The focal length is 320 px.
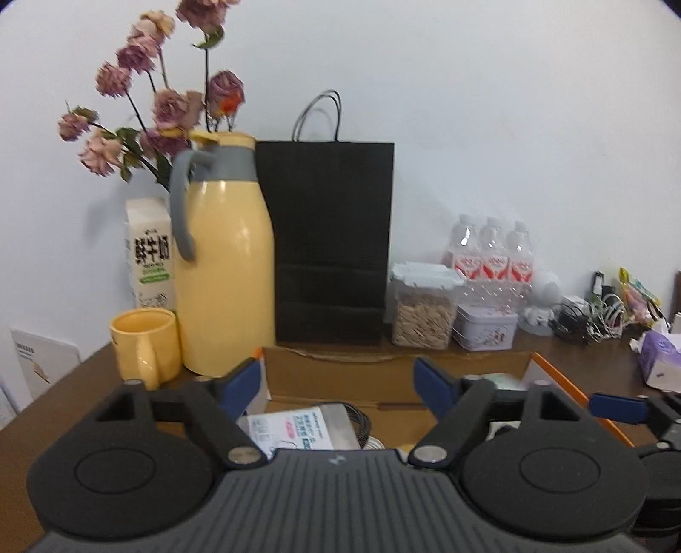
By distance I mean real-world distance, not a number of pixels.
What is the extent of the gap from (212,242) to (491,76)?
642 mm

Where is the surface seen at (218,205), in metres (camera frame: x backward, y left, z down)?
(-0.350, 0.143, -0.093)

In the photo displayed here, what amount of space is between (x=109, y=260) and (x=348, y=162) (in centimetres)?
59.9

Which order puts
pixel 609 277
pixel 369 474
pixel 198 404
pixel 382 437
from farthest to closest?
pixel 609 277 → pixel 382 437 → pixel 198 404 → pixel 369 474

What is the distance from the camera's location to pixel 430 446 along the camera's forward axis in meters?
0.062

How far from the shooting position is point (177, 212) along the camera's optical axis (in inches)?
11.96

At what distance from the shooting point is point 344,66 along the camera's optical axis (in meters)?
0.523

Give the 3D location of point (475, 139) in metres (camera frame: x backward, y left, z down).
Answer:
(-0.555, -0.278, -0.294)

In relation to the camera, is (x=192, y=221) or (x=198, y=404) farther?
(x=192, y=221)

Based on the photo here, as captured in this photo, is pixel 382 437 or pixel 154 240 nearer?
pixel 382 437

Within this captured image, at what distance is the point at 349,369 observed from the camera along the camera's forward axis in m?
0.341

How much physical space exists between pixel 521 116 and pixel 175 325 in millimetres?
759

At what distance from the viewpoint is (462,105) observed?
0.538 metres

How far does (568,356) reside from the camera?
47.3 cm

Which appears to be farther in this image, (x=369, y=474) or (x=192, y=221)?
(x=192, y=221)

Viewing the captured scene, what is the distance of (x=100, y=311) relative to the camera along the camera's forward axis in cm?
64.7

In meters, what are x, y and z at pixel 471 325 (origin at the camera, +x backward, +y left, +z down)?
(-0.506, -0.226, 0.070)

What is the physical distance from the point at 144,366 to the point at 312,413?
210mm

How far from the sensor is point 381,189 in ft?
1.537

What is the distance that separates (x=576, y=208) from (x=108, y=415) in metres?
0.839

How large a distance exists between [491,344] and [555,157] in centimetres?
45.4

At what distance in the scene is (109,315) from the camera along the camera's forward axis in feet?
2.127

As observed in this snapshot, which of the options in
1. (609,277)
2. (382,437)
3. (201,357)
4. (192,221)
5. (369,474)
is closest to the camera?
(369,474)
